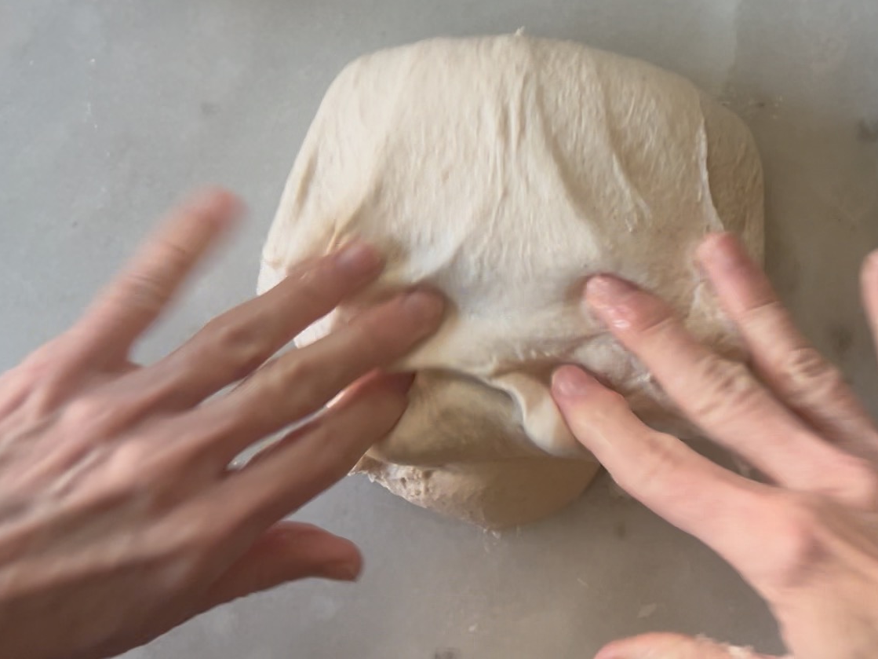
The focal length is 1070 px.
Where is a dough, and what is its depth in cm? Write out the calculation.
Pixel: (516, 243)
Edge pixels: (453, 514), (562, 43)
Apparent size = sqrt((562 - 453)^2 + (514 - 43)^2) = 483 px
True size ≈ 15.5 cm
Distance = focal length * true size / apparent size = 1070 * 15.5 / 483 = 34.3 cm
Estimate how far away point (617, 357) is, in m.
0.34
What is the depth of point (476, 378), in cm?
34.1
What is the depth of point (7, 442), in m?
0.30
